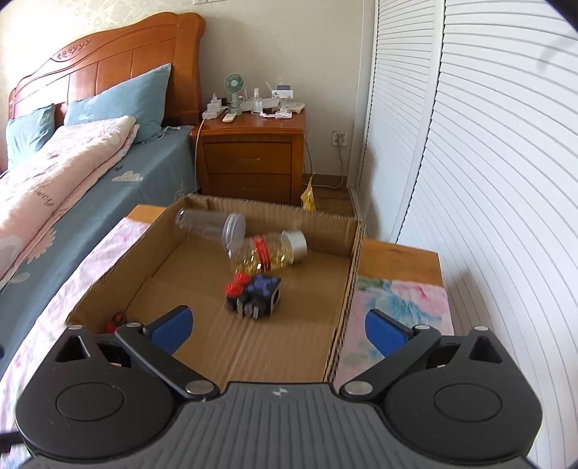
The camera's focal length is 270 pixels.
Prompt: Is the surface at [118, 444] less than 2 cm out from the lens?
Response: no

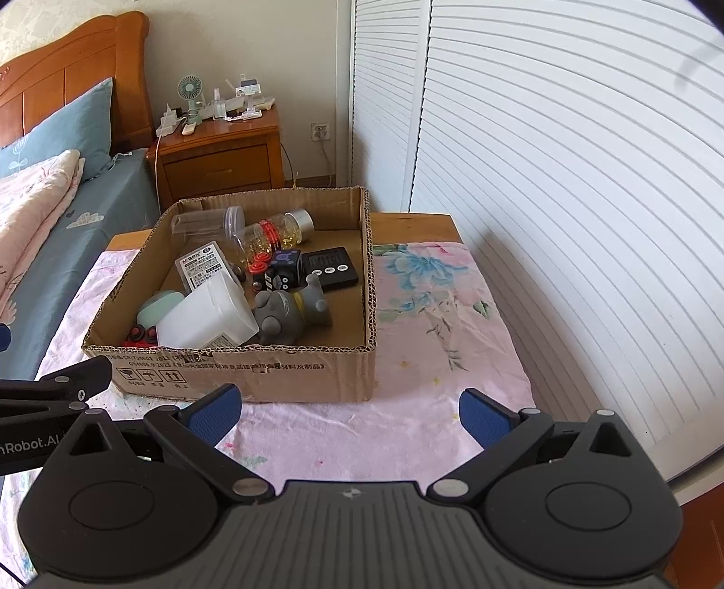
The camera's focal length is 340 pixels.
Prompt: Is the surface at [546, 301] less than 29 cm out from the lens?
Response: no

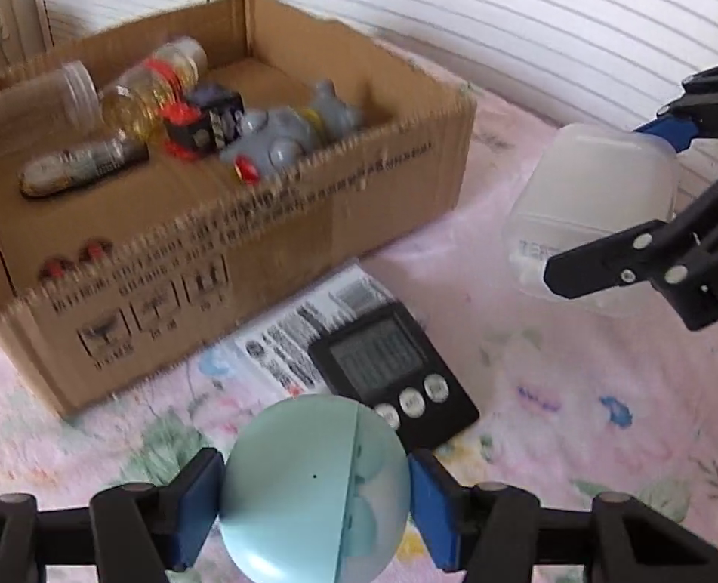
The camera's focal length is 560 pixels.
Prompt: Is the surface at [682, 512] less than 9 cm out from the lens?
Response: no

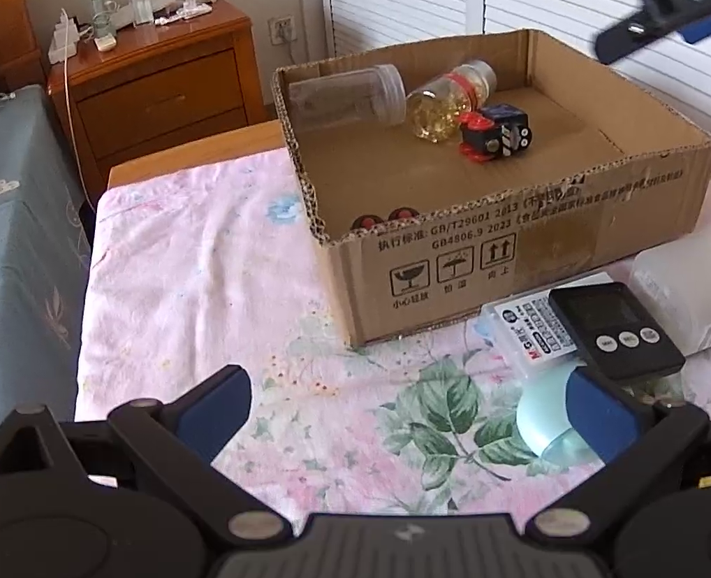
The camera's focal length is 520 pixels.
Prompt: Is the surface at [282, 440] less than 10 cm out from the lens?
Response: no

